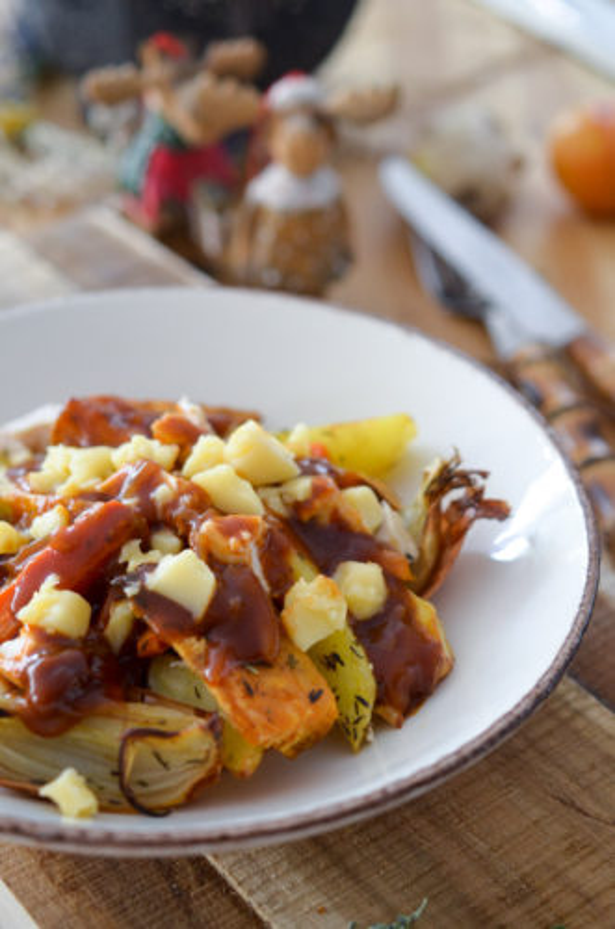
Q: The spot at x=244, y=357 is how far from the camera in mm? A rough figure will do. Answer in JSON.
A: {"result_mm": 668}
Q: Distance of the sweet potato piece near x=270, y=697 from the lens in mm? A rough figure will do. Answer in JSON.
A: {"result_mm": 490}
Q: More than 1000 mm between the camera and the figurine near x=300, y=190? Answer in JSON.
A: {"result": false}
Q: is the yellow potato chunk near x=359, y=443 closer than 800 mm to the camera
Answer in JSON.
A: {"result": true}
